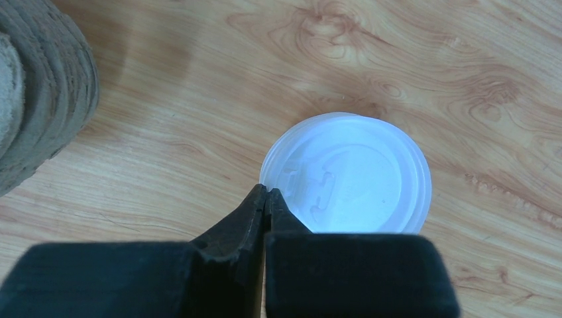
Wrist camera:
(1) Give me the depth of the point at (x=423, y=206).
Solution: 16.7 cm
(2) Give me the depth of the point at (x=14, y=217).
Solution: 18.4 cm
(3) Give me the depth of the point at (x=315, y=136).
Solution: 14.4 cm
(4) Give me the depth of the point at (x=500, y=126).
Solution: 19.5 cm
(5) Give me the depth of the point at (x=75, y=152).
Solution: 17.5 cm
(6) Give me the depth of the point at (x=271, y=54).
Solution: 16.7 cm
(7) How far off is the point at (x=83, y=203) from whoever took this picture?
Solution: 18.6 cm
